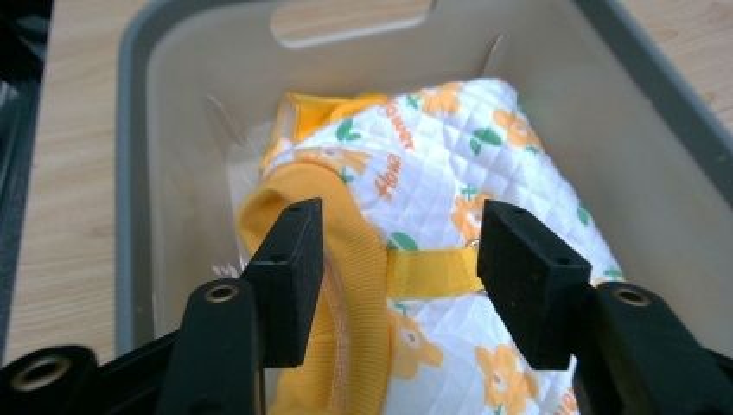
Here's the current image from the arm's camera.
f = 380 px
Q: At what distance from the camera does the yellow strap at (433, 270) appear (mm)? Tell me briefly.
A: The depth of the yellow strap at (433, 270) is 152 mm.
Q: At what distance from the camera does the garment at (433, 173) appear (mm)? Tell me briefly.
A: The depth of the garment at (433, 173) is 176 mm.
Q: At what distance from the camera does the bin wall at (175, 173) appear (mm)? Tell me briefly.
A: The depth of the bin wall at (175, 173) is 151 mm.
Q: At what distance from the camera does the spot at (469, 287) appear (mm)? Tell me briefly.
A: The depth of the spot at (469, 287) is 162 mm.
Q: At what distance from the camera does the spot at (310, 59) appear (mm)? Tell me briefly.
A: The depth of the spot at (310, 59) is 194 mm.
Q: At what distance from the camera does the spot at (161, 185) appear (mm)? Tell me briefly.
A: The depth of the spot at (161, 185) is 131 mm.
